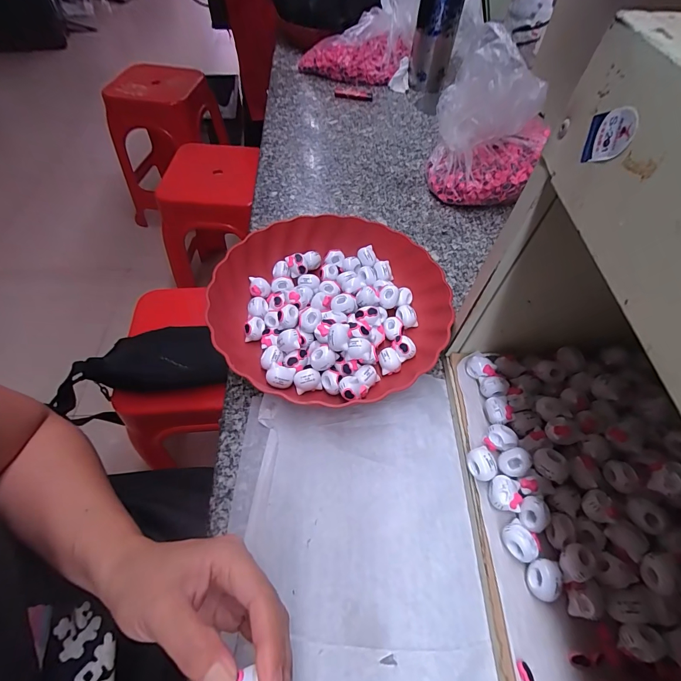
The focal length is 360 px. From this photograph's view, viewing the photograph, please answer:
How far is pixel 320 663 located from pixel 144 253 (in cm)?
144.5

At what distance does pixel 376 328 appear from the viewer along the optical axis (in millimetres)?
373

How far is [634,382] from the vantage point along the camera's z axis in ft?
1.066

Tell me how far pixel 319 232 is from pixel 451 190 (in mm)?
230

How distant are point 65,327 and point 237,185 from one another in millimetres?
960

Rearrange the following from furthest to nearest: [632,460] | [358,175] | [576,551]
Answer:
[358,175] > [632,460] > [576,551]

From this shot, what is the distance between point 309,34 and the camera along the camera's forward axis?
0.872 m

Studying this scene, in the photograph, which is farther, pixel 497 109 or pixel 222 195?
pixel 222 195

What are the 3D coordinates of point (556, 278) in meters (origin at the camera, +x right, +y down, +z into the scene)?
(0.160, -0.046, 0.265)

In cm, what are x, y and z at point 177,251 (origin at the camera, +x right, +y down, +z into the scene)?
(-52.2, -28.6, 114.8)

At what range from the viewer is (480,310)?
30.3 centimetres

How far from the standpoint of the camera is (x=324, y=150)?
611mm

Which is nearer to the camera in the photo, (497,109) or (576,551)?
(576,551)

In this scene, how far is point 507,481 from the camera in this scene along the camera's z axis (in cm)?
28.5

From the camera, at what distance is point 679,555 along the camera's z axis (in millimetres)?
248

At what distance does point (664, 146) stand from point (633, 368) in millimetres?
261

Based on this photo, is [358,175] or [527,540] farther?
[358,175]

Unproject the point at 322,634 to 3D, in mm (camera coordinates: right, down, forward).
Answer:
(-12, 203, 248)

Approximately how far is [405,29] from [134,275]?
1198 millimetres

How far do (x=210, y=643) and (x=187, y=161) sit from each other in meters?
1.187

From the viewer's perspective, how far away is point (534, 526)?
0.268m

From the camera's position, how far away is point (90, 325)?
141.6 cm

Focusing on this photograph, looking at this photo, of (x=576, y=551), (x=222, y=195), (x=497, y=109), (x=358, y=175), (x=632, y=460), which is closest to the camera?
(x=576, y=551)
